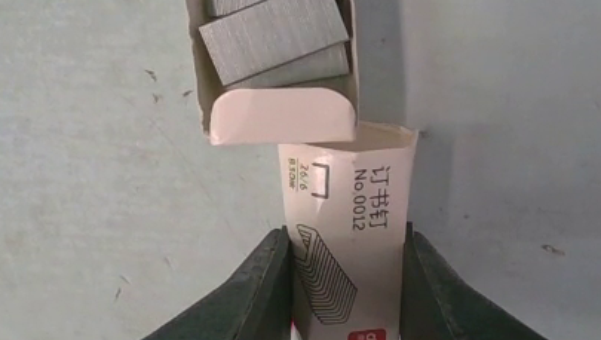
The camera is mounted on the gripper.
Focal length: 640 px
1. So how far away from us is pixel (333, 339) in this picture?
Around 5.4 inches.
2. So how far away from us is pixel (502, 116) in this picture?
Around 5.4 inches.
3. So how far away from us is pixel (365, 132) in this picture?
Around 5.1 inches.
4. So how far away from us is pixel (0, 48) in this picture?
Around 5.8 inches.
